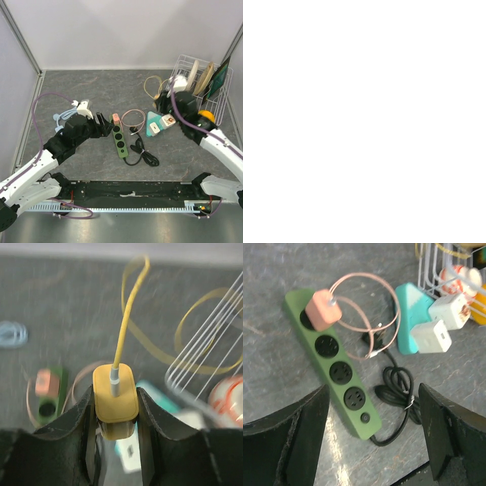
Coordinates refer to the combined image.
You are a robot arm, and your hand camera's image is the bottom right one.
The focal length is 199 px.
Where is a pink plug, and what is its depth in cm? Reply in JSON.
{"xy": [323, 310], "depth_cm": 25.4}
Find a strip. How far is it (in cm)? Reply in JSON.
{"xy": [373, 410], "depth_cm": 32.2}
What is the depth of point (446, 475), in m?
0.092
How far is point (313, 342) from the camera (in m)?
0.288
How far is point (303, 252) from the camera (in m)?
0.330
